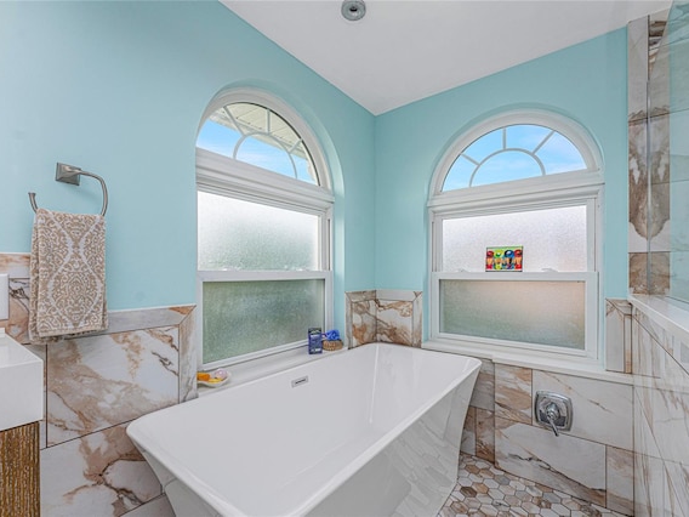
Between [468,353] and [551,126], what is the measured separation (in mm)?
1592

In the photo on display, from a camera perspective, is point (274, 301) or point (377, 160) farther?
point (377, 160)

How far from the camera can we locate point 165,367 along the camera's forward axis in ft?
4.78

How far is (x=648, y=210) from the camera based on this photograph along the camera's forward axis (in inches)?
66.7

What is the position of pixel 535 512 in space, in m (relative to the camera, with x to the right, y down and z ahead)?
(0.99, 1.31, 1.65)

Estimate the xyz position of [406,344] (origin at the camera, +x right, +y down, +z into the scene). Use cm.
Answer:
(49, 67, 254)

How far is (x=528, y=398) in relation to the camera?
1940 millimetres

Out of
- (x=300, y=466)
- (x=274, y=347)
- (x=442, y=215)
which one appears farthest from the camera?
(x=442, y=215)

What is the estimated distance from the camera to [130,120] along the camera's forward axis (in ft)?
4.52

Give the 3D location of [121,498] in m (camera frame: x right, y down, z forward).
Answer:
(-0.88, 0.95, 1.32)

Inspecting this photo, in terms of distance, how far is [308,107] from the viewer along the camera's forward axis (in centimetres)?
219

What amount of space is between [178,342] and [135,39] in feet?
4.29

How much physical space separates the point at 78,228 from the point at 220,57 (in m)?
1.10

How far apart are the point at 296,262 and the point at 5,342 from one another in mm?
1549

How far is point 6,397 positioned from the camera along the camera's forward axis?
572mm

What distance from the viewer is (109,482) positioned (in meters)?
1.29

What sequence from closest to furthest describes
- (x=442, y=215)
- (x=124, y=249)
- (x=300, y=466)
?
1. (x=124, y=249)
2. (x=300, y=466)
3. (x=442, y=215)

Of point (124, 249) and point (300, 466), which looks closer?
point (124, 249)

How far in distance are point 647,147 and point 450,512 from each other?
7.17 ft

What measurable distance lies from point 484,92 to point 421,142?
1.75 feet

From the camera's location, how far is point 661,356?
1111mm

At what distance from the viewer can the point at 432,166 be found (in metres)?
2.50
